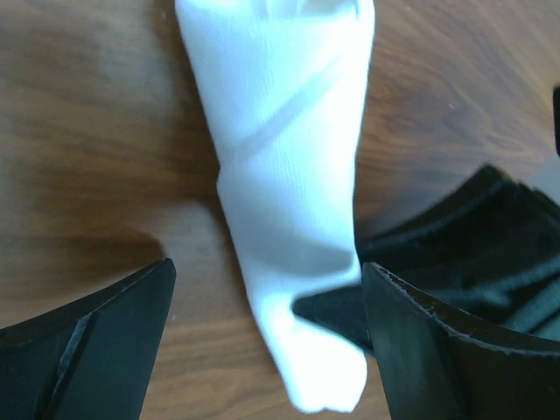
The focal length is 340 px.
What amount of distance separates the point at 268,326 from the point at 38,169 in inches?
4.79

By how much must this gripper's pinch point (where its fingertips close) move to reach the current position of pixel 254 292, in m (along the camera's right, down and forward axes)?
(-0.007, 0.014, 0.018)

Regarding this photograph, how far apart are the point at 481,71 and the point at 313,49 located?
6.33 inches

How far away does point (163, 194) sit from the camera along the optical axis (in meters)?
0.142

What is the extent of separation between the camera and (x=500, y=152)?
0.261 metres

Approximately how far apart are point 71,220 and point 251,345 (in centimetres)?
13.2

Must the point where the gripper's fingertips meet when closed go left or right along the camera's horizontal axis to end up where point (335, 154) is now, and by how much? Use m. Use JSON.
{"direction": "right", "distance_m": 0.026}

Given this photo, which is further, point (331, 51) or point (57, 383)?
point (331, 51)

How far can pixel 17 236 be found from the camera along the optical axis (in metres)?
0.121

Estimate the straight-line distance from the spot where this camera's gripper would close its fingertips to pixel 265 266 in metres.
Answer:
0.002

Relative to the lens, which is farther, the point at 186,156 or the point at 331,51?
the point at 186,156

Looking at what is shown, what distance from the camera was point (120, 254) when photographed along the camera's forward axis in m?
0.144

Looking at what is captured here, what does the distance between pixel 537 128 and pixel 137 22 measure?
30.1 centimetres

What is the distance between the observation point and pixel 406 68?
177mm

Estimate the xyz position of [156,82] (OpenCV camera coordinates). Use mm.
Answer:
(-46, -47, 122)

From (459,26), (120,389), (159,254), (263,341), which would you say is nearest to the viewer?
(120,389)

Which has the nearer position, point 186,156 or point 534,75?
point 186,156

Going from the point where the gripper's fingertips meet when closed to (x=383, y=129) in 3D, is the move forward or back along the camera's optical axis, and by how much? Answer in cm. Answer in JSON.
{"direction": "forward", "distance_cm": 4.0}

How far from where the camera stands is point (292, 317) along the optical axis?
0.173 meters

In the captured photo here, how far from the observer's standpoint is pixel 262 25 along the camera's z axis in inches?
3.83

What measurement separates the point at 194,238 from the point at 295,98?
0.274 ft

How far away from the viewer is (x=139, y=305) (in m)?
0.112

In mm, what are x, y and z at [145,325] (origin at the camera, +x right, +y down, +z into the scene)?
(-49, 39, 117)

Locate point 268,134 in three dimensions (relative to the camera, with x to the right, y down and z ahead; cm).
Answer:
(-0.6, -2.6, 11.3)

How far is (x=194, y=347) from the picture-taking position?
0.190 meters

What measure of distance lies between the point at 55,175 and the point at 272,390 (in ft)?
0.683

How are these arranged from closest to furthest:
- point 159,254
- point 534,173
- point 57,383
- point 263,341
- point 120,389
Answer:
point 57,383 < point 120,389 < point 159,254 < point 263,341 < point 534,173
